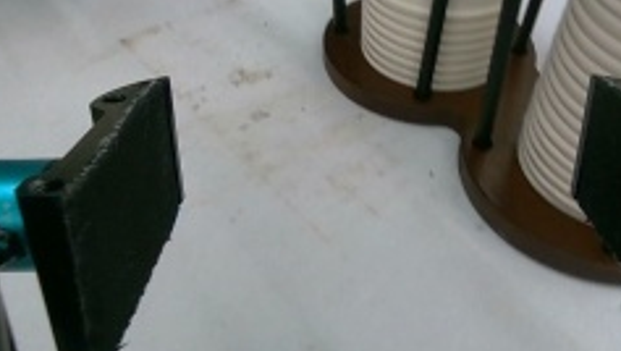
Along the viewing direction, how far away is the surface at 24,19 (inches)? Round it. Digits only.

13

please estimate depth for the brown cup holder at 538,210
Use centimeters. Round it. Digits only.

21

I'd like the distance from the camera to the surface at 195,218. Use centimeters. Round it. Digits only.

22

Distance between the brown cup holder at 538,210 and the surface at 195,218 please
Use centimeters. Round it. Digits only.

13

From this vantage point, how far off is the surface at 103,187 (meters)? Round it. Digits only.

0.08

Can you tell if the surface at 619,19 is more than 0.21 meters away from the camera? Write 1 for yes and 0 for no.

0

